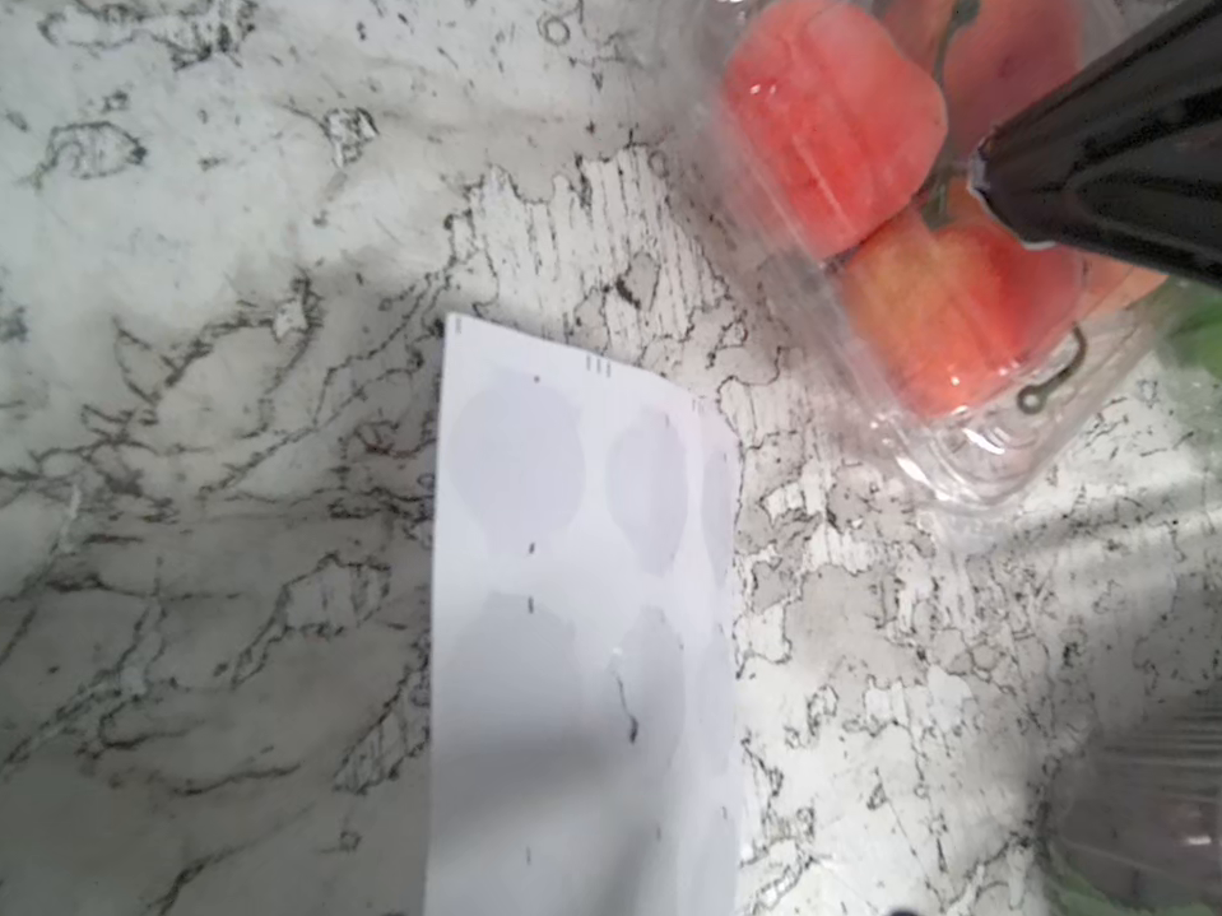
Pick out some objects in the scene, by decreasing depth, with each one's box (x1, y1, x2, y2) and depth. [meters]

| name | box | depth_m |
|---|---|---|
| red apple | [1075, 254, 1166, 321] | 0.155 |
| red apple | [837, 180, 1082, 419] | 0.140 |

